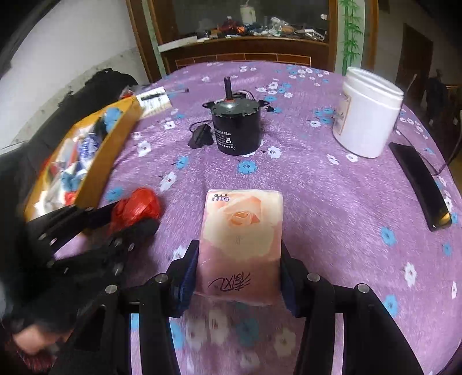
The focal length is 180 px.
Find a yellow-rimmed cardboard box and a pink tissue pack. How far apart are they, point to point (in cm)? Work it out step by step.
Yellow-rimmed cardboard box: pixel (92, 186), depth ~ 18.2 cm
Pink tissue pack: pixel (239, 247), depth ~ 10.1 cm
Gap across the image ~ 20.1 cm
Depth gap = 18.2 - 10.1 = 8.1 cm
Total distance = sqrt(gap across the image**2 + depth gap**2) = sqrt(20.1**2 + 8.1**2) = 21.7 cm
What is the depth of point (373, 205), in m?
0.151
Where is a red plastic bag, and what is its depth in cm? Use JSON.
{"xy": [143, 204], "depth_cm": 14.1}
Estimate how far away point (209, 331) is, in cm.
10.7
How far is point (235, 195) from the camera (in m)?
0.123
